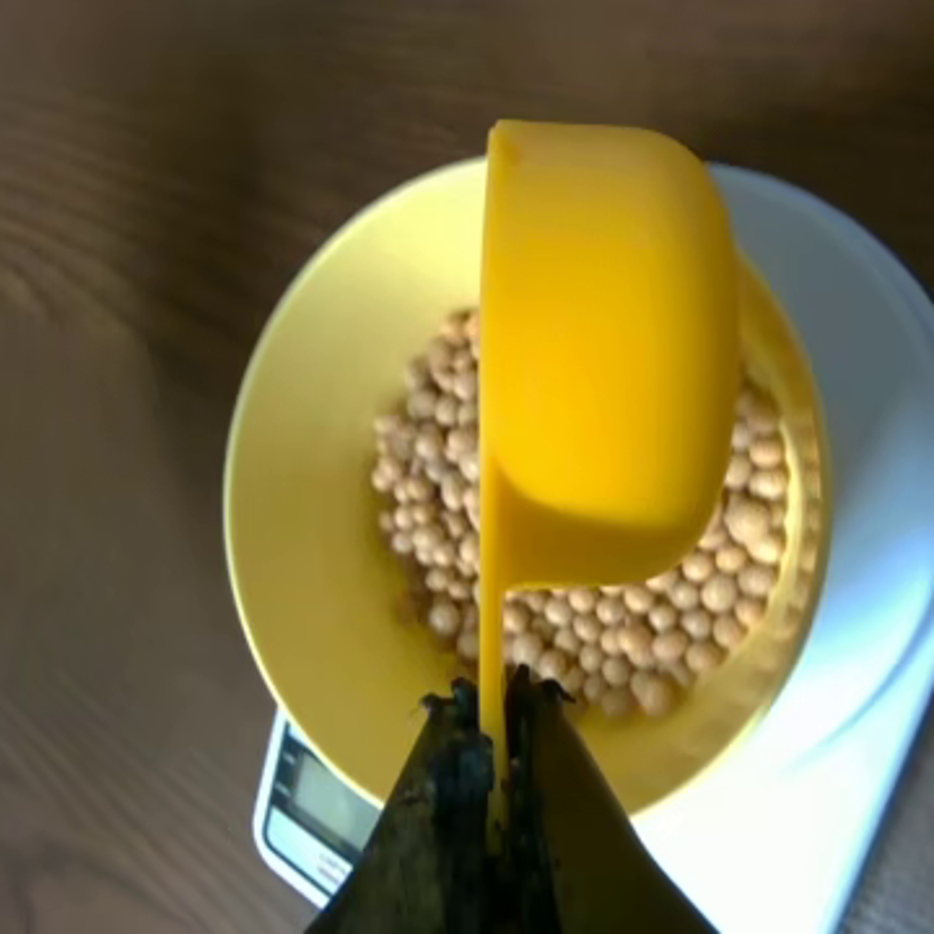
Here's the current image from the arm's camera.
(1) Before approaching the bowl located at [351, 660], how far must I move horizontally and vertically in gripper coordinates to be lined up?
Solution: Move the gripper 2.6 centimetres to the left and 4.0 centimetres down.
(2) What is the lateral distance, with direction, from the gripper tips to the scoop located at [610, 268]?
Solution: For the scoop: 1.6 centimetres to the right.
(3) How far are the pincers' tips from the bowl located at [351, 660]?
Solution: It's 8.7 centimetres.
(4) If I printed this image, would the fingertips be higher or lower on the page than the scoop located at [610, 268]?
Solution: The fingertips are lower in the image.
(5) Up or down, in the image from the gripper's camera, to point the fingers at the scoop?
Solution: Head up to aim at the scoop.
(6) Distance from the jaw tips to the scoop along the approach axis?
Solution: The scoop is 2.4 centimetres ahead.
